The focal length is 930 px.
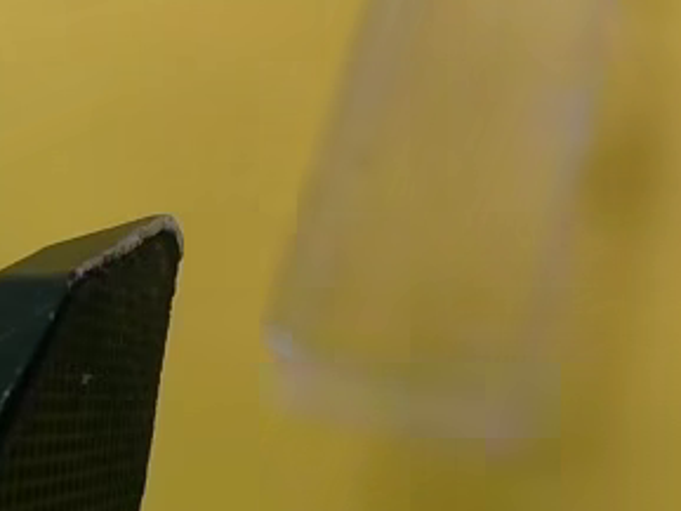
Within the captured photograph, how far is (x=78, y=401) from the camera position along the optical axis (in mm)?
75

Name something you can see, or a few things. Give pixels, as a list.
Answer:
- clear cover [453,189]

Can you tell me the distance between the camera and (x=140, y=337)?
9.1 centimetres

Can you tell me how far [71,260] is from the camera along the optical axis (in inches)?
3.18

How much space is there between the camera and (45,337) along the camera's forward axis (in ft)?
0.230
